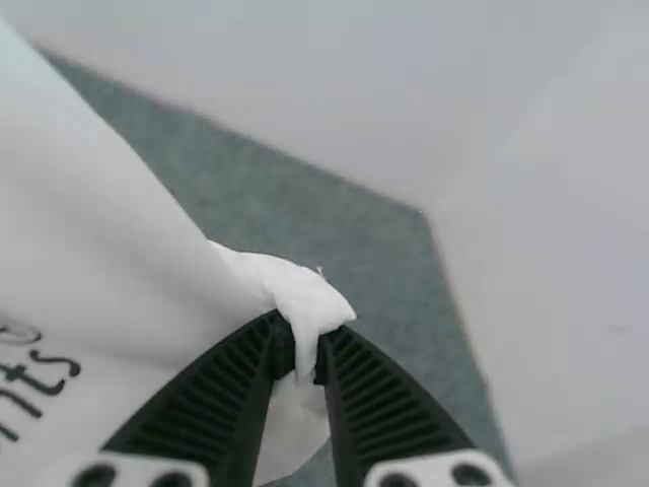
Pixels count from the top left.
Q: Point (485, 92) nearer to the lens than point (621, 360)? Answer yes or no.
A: No.
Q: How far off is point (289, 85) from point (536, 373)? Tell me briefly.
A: As the crow flies, point (536, 373) to point (289, 85) is 460 mm.
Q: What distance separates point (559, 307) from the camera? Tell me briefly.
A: Point (559, 307) appears at a camera distance of 538 mm.
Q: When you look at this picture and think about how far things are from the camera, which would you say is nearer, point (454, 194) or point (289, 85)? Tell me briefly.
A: Out of point (454, 194) and point (289, 85), closest to the camera is point (289, 85).
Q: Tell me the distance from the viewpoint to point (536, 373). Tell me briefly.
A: From where the picture was taken, point (536, 373) is about 549 mm away.
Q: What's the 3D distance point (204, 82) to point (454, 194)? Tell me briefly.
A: Going straight from point (204, 82) to point (454, 194) covers 398 mm.
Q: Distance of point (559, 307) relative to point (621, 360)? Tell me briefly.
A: The 3D distance between point (621, 360) and point (559, 307) comes to 87 mm.
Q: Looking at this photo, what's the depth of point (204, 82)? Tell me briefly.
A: Point (204, 82) has a depth from the camera of 549 mm.
